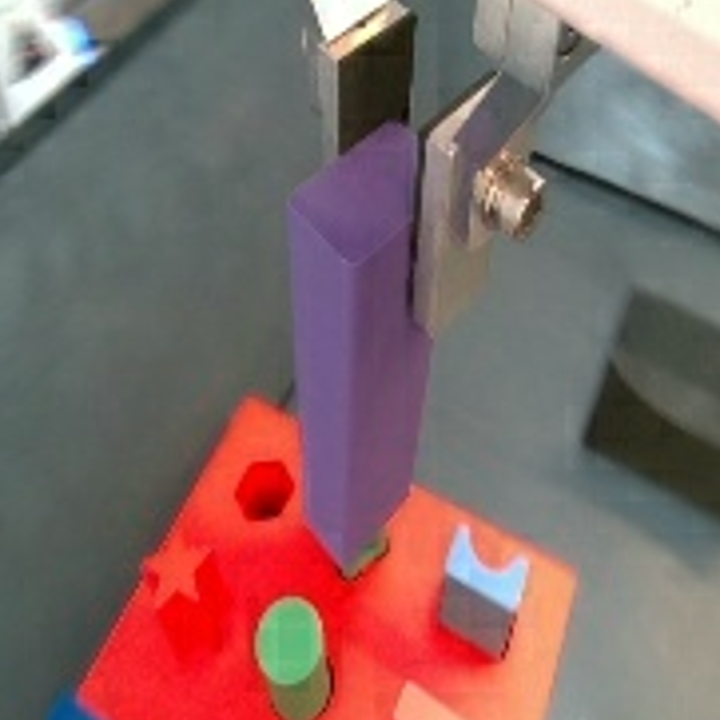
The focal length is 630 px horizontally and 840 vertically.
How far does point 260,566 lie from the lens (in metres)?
0.369

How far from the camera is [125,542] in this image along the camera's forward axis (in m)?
0.398

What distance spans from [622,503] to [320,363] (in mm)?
351

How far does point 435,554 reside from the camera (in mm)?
370

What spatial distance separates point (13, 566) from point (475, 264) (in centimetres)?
32.6

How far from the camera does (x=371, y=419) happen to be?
0.170 m

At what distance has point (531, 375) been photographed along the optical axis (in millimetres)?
496

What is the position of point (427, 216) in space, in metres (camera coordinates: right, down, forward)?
(0.014, -0.022, 0.127)

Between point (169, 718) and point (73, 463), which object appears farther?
point (73, 463)

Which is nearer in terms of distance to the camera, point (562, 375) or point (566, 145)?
point (562, 375)

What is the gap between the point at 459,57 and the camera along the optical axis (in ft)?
2.114

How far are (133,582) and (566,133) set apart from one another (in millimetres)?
490

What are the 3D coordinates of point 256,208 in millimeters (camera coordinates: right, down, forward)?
(-79, -87, 481)

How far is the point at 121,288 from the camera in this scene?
40.9 cm

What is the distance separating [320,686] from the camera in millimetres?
307

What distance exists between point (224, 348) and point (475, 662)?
23.8 cm

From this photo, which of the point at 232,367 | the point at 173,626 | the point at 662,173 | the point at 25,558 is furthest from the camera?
the point at 662,173

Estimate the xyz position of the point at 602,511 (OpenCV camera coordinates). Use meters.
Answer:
(0.172, 0.080, 0.437)

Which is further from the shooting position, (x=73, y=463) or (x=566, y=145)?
(x=566, y=145)

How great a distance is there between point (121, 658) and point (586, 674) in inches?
10.94

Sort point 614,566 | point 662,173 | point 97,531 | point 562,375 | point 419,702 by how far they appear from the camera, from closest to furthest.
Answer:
1. point 419,702
2. point 97,531
3. point 614,566
4. point 562,375
5. point 662,173

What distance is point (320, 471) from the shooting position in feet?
0.627

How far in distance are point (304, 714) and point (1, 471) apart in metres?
0.201
